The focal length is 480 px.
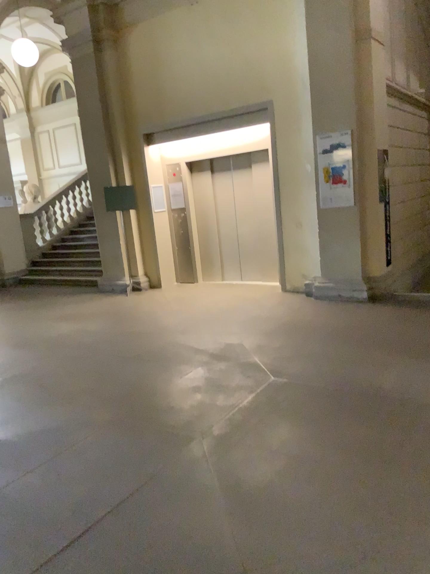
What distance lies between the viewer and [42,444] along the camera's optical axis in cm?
314

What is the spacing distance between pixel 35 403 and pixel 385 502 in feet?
9.01

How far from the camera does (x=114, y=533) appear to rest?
7.22 feet

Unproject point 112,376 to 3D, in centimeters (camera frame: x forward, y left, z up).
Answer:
(423, 90, -85)

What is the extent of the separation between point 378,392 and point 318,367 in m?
0.65

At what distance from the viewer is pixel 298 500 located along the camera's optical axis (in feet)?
7.58

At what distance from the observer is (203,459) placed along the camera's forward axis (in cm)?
275

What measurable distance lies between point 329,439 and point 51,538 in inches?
62.3

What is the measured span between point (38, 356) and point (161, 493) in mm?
2954

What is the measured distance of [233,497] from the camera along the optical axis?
2.38 meters

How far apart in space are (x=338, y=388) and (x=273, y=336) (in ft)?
4.64

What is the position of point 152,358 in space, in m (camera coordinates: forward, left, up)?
(4.58, 0.59, -0.75)

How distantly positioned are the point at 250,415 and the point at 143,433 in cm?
73

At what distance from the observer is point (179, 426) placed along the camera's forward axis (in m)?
3.19

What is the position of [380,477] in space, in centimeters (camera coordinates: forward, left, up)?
(242, -85, -100)

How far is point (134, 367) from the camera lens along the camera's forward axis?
4.39 m

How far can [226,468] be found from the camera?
2.63m

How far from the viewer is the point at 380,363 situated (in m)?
3.90
